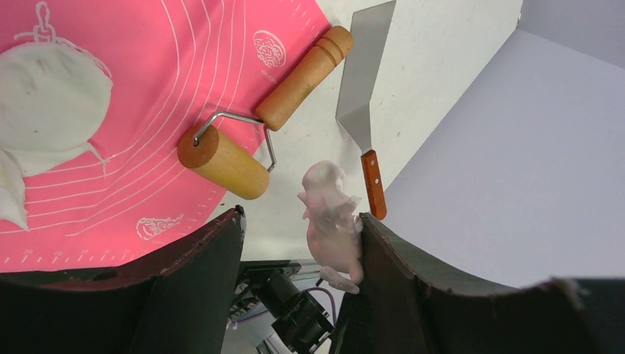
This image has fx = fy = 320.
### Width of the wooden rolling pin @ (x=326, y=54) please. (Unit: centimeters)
approximately 2.6 centimetres

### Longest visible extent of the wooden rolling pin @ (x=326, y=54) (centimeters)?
approximately 11.6 centimetres

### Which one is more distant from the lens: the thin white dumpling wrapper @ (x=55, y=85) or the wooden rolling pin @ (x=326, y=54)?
the wooden rolling pin

